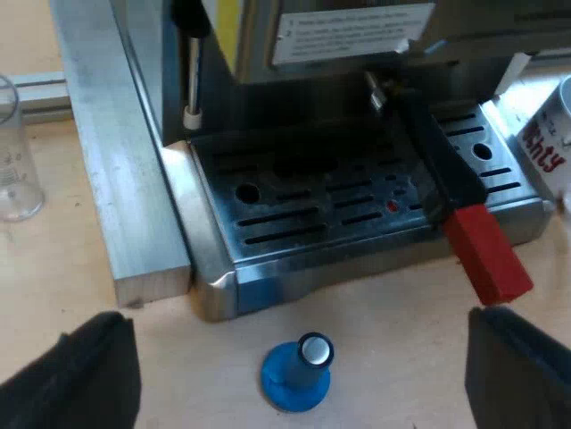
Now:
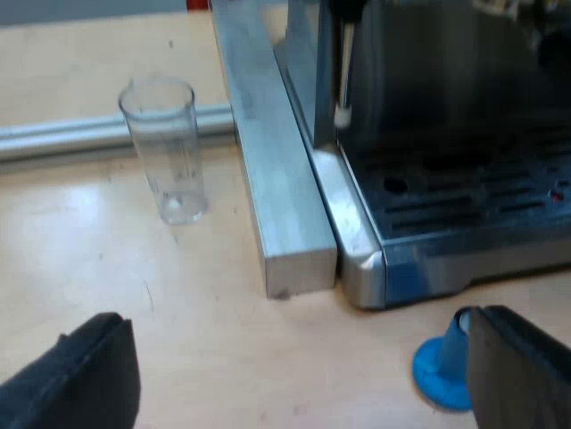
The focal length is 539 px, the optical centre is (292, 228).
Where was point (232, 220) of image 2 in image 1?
[73, 216]
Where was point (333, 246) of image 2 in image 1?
[186, 262]
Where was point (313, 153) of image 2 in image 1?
[162, 150]
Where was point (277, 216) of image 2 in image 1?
[125, 230]
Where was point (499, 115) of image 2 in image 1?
[347, 114]
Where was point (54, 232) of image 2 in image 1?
out of view
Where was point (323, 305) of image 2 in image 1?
[177, 311]
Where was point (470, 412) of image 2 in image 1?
[309, 410]
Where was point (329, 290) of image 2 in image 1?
[184, 295]
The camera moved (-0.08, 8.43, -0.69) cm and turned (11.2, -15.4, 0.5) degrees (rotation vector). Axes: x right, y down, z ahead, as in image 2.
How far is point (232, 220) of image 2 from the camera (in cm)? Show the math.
Same point in image 1: (73, 216)
Lens distortion: small
With the camera's turn undone = (73, 216) rotated by (-11.2, 15.4, -0.5) degrees = (227, 321)
Parallax in y = 321 − 220 = 101 px
Pixels from centre = 321 − 228 = 93 px
Depth = (focal length × move down − pixels from centre × move ahead) / parallax = (539 × 8.43 − 93 × (-0.69)) / 101 = (4543.77 − (-64.17)) / 101 = 4607.94 / 101 = 45.6 cm
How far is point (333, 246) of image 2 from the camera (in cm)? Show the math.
Same point in image 1: (186, 262)
Lens distortion: small
With the camera's turn undone = (186, 262) rotated by (-11.2, 15.4, -0.5) degrees = (332, 370)
Parallax in y = 370 − 246 = 124 px
Pixels from centre = 370 − 228 = 142 px
Depth = (focal length × move down − pixels from centre × move ahead) / parallax = (539 × 8.43 − 142 × (-0.69)) / 124 = (4543.77 − (-97.98)) / 124 = 4641.75 / 124 = 37.4 cm
